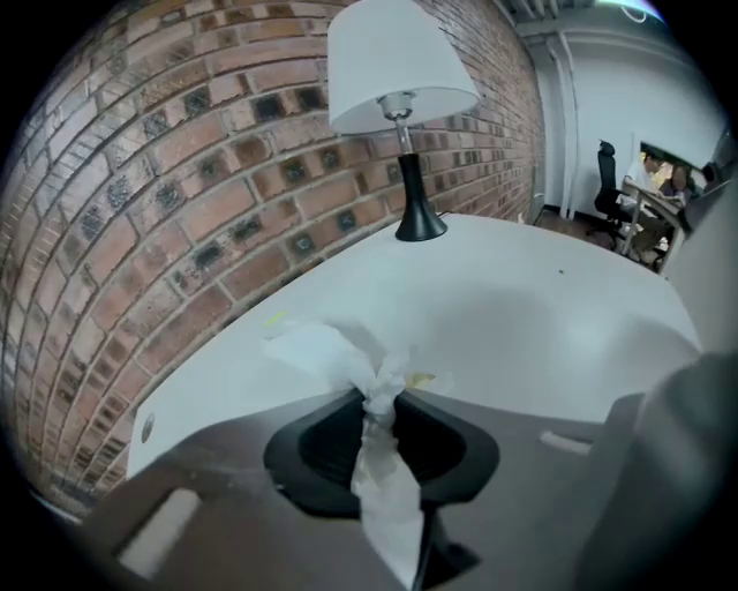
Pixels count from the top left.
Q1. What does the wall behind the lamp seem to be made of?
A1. It seems to be made of brick.

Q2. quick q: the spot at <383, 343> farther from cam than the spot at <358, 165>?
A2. nope

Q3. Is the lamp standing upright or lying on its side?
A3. Standing upright

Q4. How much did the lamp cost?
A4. Can't tell from the photo

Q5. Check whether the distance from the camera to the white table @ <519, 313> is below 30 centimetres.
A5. yep

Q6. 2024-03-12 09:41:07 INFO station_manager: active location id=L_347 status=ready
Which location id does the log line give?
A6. The log line gives the location id L_347.

